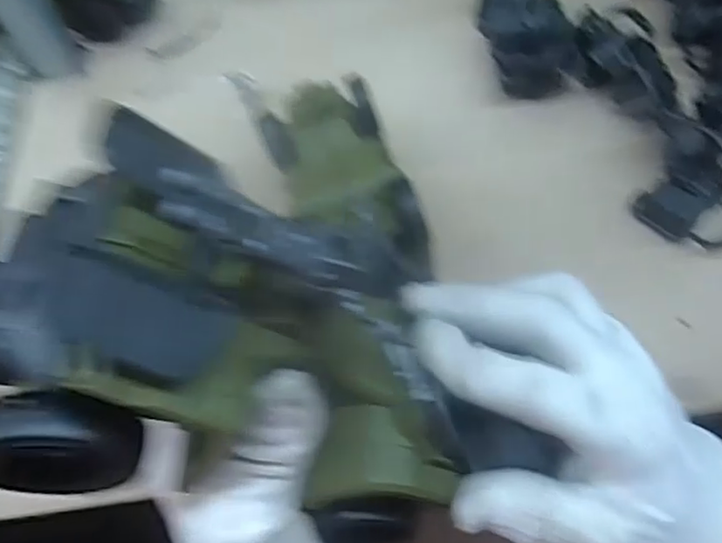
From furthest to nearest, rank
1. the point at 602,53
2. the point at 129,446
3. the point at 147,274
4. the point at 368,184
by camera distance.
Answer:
the point at 602,53 → the point at 368,184 → the point at 129,446 → the point at 147,274

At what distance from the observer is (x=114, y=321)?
0.142m

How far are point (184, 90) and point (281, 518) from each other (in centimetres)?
51.6

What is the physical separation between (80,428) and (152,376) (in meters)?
0.026

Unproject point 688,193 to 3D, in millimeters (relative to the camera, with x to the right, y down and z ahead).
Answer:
(233, -55, 407)

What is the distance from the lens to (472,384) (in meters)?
0.205

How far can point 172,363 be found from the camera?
15.0cm

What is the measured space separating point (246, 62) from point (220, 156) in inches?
3.97

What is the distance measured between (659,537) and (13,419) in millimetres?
202

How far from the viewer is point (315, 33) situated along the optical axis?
64.2 cm

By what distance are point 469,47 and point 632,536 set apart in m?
0.519

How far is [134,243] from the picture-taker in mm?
161

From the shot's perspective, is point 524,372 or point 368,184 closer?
point 524,372

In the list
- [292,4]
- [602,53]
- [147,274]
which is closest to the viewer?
[147,274]

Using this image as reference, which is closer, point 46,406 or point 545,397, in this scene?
point 46,406

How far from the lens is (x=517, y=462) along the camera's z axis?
0.216 metres

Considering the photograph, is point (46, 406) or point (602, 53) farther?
point (602, 53)

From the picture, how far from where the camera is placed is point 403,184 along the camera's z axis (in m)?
0.359

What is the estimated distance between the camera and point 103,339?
5.49 inches

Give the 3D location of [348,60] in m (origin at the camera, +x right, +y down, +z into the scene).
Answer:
(-0.012, -0.226, 0.649)

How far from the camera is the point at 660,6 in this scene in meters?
0.508

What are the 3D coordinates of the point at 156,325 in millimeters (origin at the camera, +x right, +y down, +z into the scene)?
(-47, 12, 150)

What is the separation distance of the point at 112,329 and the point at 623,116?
43.9 centimetres
